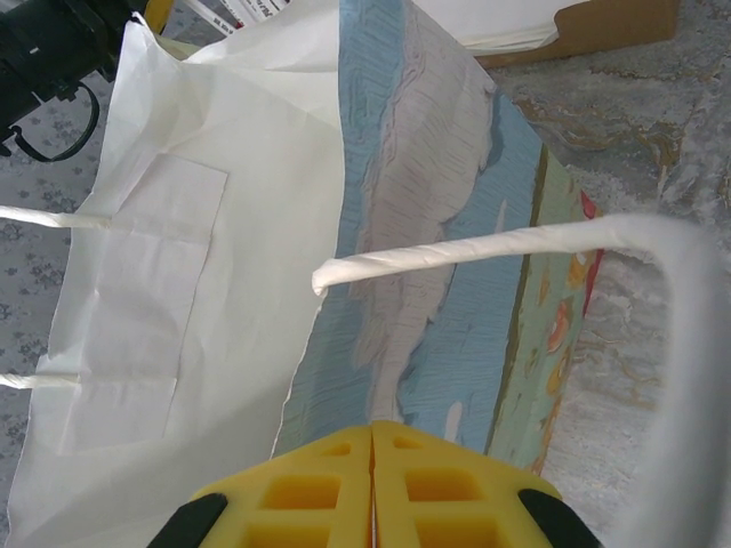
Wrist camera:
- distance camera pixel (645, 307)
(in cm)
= 27.8
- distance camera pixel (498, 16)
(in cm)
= 31.9
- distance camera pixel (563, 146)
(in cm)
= 32.1
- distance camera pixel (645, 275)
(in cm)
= 28.0
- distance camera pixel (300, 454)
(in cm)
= 7.6
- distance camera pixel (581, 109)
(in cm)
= 31.8
